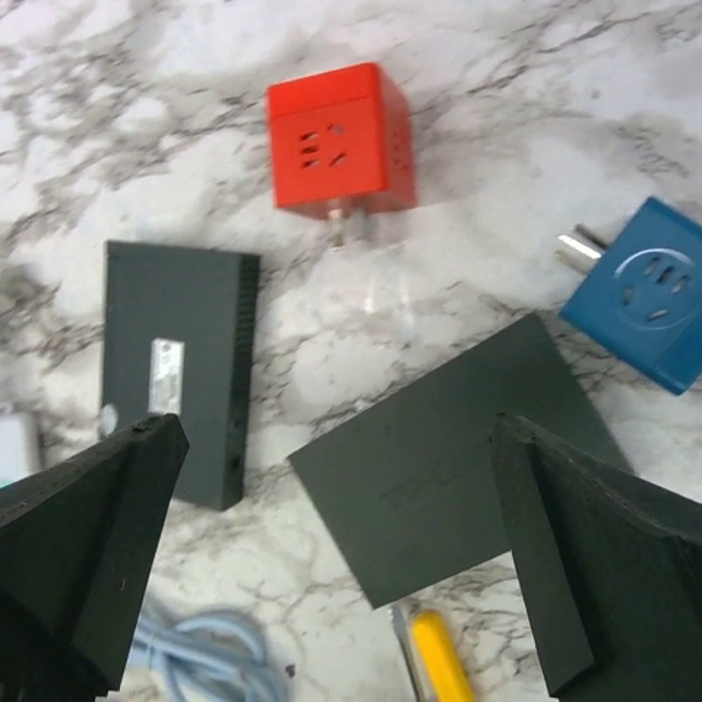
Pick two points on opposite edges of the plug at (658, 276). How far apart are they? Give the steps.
True size ~ 5.8 cm
Edges: (609, 350), (695, 223)
Apparent size = sqrt((695 - 609)**2 + (350 - 223)**2) = 153 px
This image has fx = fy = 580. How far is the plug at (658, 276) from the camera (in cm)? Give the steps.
Depth = focal length * true size / apparent size = 580 * 5.8 / 153 = 22.0 cm
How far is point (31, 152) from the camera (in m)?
0.407
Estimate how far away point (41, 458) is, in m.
0.429
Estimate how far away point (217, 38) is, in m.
0.348
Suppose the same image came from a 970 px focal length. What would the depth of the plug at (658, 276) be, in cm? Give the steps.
Depth = focal length * true size / apparent size = 970 * 5.8 / 153 = 36.8 cm
